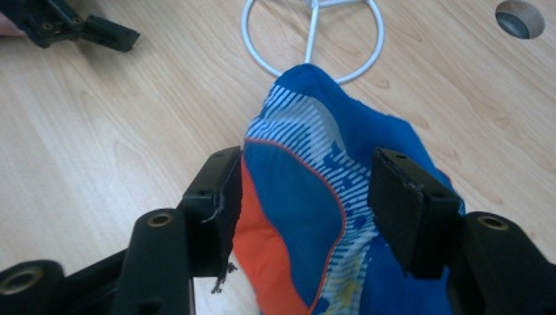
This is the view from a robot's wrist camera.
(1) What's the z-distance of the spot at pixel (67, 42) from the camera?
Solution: ~0.263 m
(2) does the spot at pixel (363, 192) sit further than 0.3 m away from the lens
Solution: No
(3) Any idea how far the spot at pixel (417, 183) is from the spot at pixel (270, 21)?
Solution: ~0.250 m
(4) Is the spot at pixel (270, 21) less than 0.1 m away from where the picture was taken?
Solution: No
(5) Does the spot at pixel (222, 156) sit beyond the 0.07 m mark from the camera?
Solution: Yes
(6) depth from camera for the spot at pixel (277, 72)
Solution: ~0.257 m
